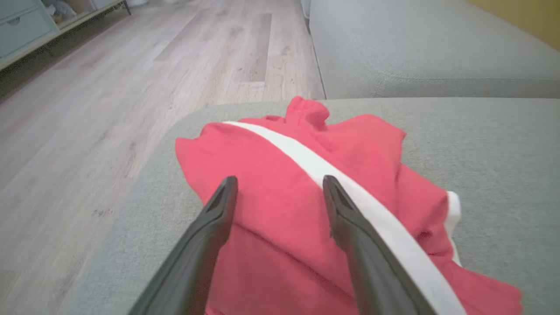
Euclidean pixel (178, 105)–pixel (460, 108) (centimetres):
105.3
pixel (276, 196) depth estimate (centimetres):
11.0
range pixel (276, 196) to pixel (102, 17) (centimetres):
310.2
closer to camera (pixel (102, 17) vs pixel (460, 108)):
pixel (460, 108)
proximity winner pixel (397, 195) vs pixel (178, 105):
pixel (397, 195)
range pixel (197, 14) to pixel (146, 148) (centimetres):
176.0
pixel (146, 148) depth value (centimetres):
84.0
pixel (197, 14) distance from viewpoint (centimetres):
193.6
